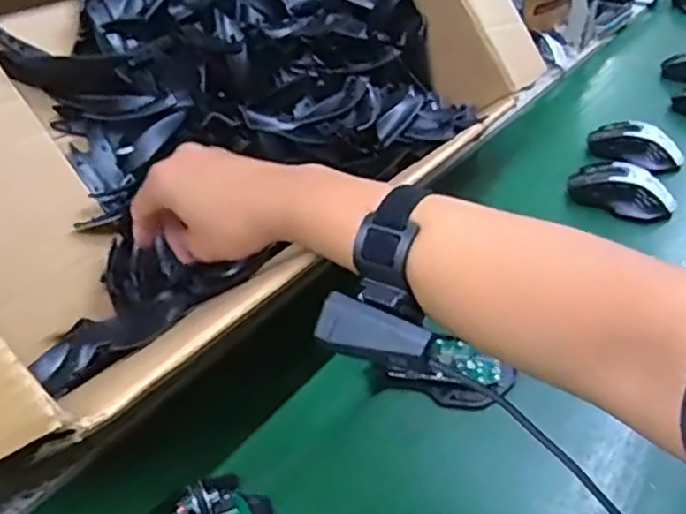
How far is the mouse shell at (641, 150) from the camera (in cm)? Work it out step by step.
Edges: (588, 133), (684, 160)
Physical size ~ 12.6 cm
Size in the image = sqrt((684 - 588)**2 + (160 - 133)**2) = 100 px
Focal length ~ 680 px
Distance = focal length * physical size / size in the image = 680 * 12.6 / 100 = 85.7 cm
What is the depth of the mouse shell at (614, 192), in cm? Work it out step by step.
Edges: (572, 174), (675, 209)
Physical size ~ 12.4 cm
Size in the image = sqrt((675 - 572)**2 + (209 - 174)**2) = 109 px
Distance = focal length * physical size / size in the image = 680 * 12.4 / 109 = 77.4 cm
